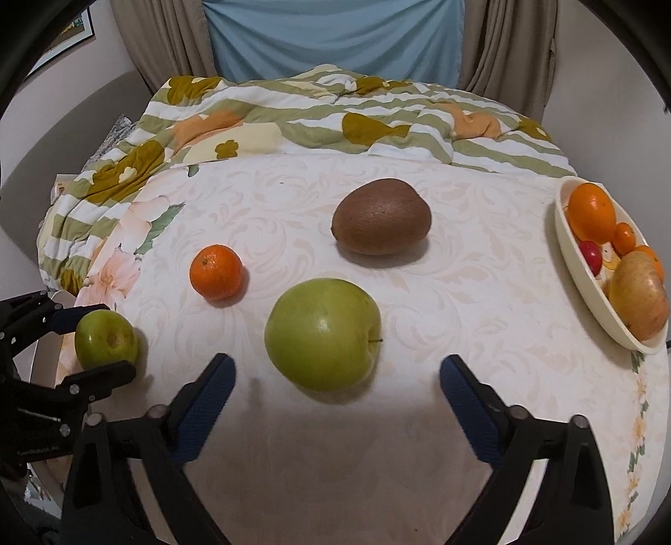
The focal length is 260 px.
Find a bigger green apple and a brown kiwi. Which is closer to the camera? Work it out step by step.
Bigger green apple: at (322, 339), depth ≈ 9.9 cm
Brown kiwi: at (383, 216), depth ≈ 14.3 cm
Comparison: 9.9 < 14.3
Closer to the camera: bigger green apple
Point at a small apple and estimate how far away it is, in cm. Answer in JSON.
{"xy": [117, 339], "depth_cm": 12.1}
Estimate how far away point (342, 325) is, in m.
0.100
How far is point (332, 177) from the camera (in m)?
0.215
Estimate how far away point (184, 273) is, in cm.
17.6
